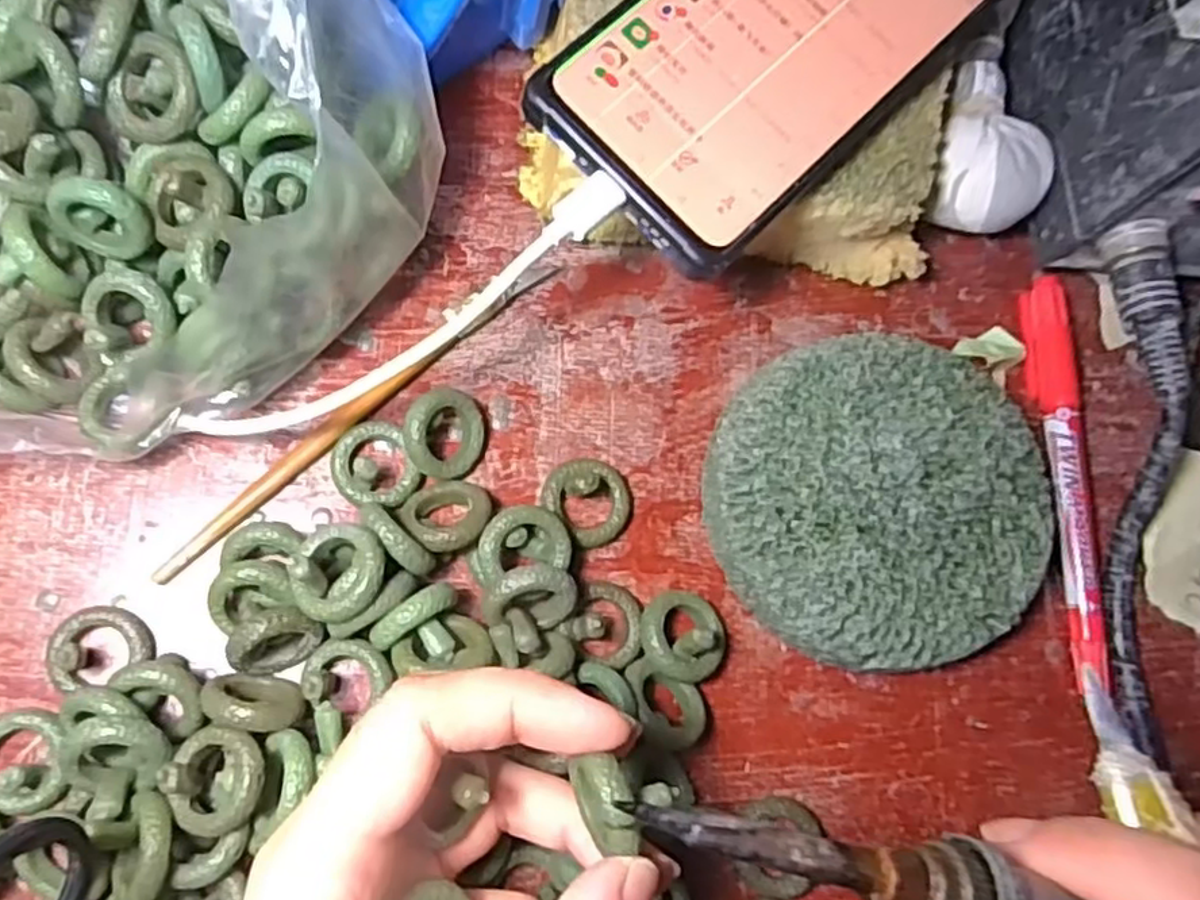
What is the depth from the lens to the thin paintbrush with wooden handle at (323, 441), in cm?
26.2
